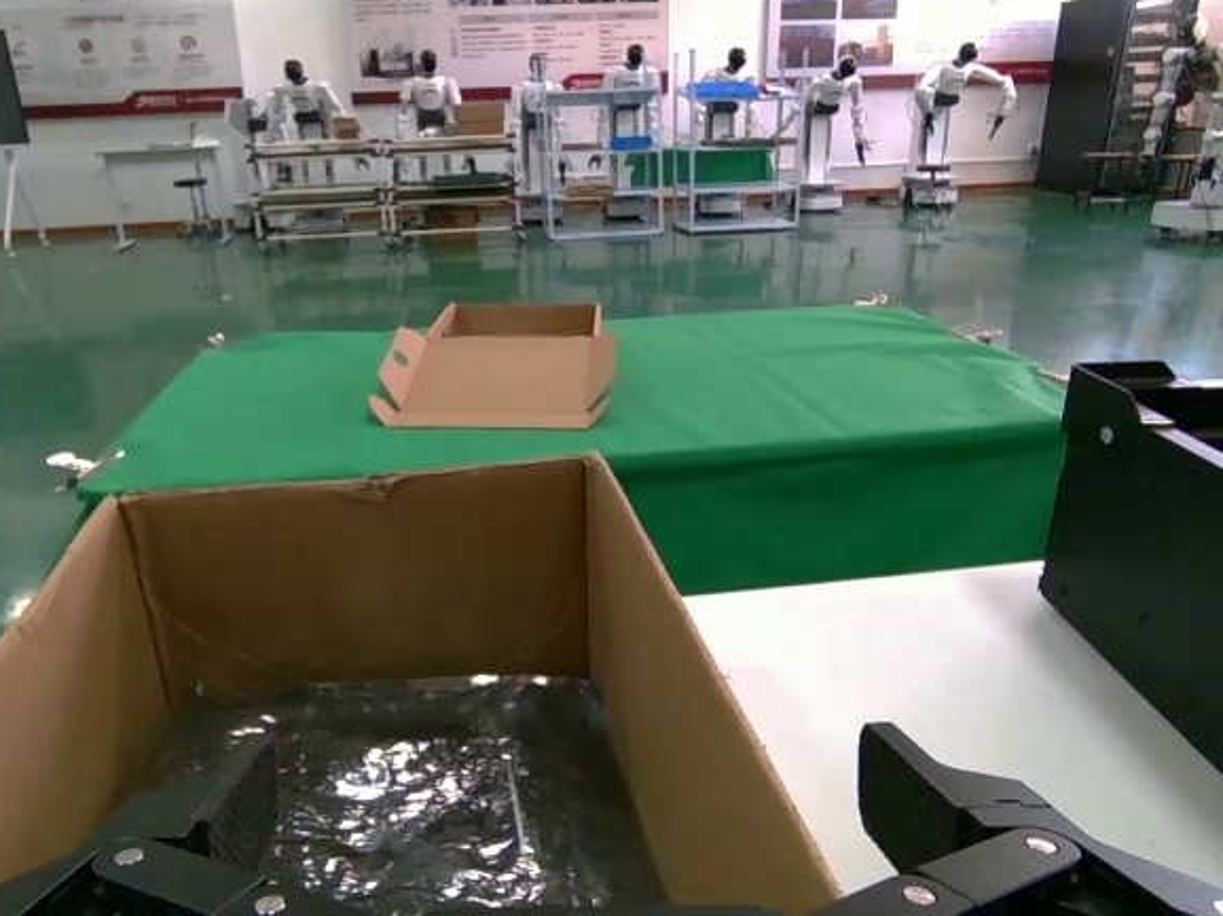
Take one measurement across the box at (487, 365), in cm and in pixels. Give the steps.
Real size ≈ 29.6 cm
Opposite edges: (382, 364), (615, 367)
Size in pixels = sqrt((615 - 382)^2 + (367 - 364)^2) = 233 px
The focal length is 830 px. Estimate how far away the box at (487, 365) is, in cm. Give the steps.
Distance from the camera = focal length * real size / size in pixels = 830 * 29.6 / 233 = 105.4 cm
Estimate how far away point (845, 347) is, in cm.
122.4
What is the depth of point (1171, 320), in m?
3.975
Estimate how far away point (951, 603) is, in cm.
55.6
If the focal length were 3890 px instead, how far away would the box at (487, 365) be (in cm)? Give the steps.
Distance from the camera = focal length * real size / size in pixels = 3890 * 29.6 / 233 = 494.2 cm
